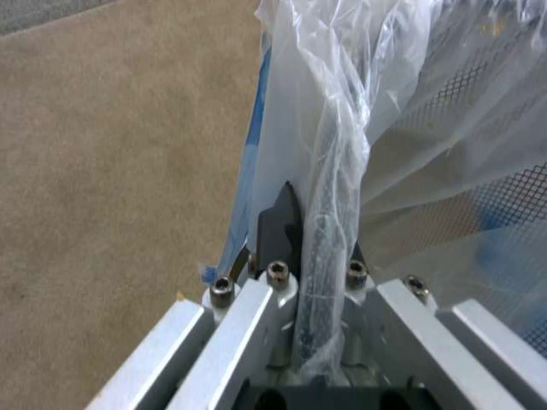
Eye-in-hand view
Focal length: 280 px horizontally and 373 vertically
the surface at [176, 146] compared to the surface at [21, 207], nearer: the surface at [21, 207]
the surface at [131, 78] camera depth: 64.7 cm
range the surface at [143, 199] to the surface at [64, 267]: 15.6 cm
